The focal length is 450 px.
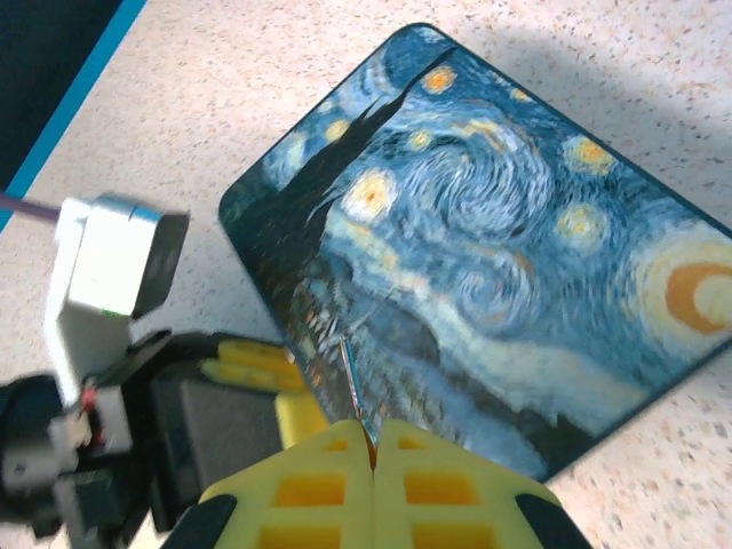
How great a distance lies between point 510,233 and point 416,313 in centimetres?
4.1

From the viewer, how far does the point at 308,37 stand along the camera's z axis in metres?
0.346

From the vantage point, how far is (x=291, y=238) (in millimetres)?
190

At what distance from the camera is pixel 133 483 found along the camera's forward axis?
0.153 meters

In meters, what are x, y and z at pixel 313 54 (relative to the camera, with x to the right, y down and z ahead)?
(-0.041, -0.170, 0.336)

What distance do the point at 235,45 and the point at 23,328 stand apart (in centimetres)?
32.5

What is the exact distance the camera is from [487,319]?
142 mm

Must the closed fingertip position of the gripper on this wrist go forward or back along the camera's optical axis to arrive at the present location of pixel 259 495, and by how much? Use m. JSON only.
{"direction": "back", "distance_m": 0.030}

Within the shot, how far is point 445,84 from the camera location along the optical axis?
0.176m

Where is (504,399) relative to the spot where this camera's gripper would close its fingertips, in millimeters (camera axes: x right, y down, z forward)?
(40, 1, 41)

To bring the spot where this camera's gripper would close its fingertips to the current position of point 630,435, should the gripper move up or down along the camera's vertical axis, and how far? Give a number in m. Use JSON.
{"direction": "down", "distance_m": 0.028}

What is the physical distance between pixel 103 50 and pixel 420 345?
0.585 metres

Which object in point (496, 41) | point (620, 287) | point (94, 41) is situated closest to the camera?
point (620, 287)

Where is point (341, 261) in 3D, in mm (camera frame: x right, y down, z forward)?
(-10, -7, 175)

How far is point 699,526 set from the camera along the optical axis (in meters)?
0.162

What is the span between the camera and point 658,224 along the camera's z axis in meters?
0.126

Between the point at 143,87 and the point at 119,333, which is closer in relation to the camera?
the point at 119,333

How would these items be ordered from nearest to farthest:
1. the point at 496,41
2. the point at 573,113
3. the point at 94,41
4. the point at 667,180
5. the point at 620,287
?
the point at 620,287, the point at 667,180, the point at 573,113, the point at 496,41, the point at 94,41

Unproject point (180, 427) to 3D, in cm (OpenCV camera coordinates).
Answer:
(-6.9, 5.5, 16.5)

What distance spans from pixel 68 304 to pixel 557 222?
16.9 cm

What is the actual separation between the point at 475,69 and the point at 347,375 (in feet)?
0.412

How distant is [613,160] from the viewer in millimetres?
137

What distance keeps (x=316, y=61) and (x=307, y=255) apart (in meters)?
0.215

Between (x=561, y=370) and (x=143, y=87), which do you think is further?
(x=143, y=87)

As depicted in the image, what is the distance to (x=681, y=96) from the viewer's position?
208 millimetres

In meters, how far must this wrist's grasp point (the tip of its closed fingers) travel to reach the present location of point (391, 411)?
0.057

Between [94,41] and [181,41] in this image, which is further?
[94,41]
